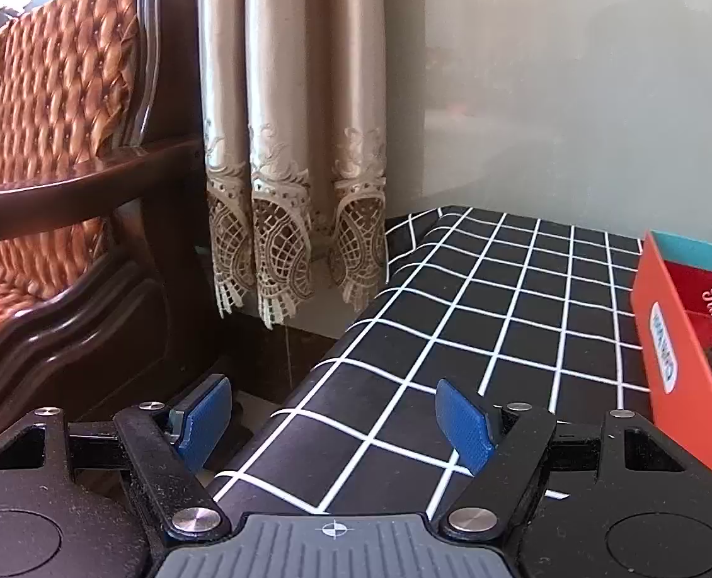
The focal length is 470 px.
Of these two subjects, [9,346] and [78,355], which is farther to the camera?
[78,355]

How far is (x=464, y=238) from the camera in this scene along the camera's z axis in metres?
0.43

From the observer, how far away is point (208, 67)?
0.44 meters

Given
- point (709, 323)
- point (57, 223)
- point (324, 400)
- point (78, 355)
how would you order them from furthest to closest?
point (78, 355) → point (57, 223) → point (709, 323) → point (324, 400)

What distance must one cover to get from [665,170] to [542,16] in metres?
0.22

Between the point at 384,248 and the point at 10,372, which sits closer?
the point at 10,372

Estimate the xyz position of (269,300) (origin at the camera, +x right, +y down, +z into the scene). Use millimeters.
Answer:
(-98, 13, 530)

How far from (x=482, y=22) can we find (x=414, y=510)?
510 millimetres

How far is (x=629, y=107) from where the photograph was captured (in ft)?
1.43

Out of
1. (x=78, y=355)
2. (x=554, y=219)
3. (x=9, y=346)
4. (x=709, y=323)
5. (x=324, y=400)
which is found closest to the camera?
(x=324, y=400)

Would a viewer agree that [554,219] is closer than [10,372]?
No

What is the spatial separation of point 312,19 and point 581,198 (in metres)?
0.36

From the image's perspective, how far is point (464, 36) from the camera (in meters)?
0.48

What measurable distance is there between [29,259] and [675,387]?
2.760 ft

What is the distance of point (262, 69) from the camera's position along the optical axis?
1.412ft

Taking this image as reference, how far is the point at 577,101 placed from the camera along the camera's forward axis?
46.0 centimetres

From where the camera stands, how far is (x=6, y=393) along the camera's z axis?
15.72 inches

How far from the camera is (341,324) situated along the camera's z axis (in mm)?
641

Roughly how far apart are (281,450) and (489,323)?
16.4cm

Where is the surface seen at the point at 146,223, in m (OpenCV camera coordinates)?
(-0.257, -0.080, 0.534)

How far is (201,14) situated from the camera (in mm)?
421

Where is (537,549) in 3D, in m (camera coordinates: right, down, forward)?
(0.025, 0.036, 0.054)

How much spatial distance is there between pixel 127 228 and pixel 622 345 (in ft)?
1.80
